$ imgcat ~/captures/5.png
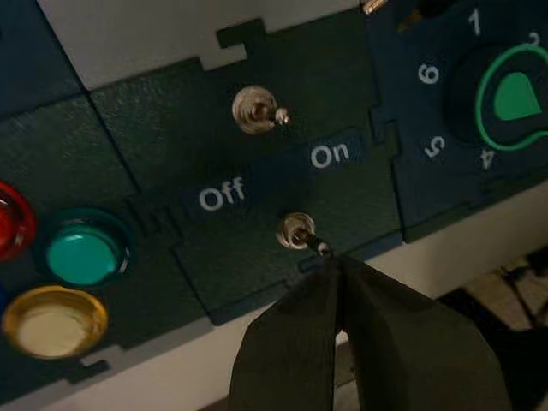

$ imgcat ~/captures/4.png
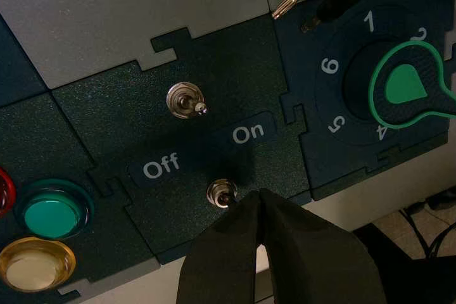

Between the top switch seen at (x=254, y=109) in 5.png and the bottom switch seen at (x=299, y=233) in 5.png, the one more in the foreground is the top switch.
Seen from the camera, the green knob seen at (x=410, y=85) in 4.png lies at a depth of 13 cm.
